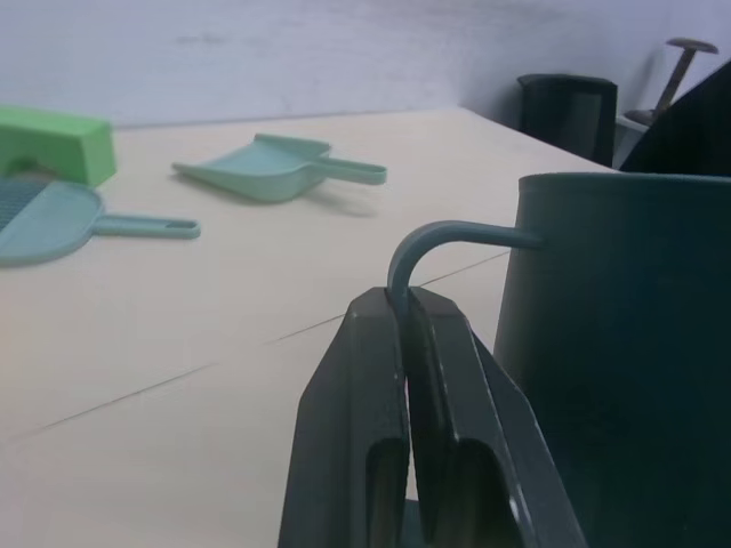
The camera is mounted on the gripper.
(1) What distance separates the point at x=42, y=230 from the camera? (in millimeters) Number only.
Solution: 330
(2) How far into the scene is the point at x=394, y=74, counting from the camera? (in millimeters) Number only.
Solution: 748
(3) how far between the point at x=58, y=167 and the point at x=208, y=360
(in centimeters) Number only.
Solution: 26.9
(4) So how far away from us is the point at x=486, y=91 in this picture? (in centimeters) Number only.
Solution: 85.6
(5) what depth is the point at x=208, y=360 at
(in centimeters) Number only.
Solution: 25.3
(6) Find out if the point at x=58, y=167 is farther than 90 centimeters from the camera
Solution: no
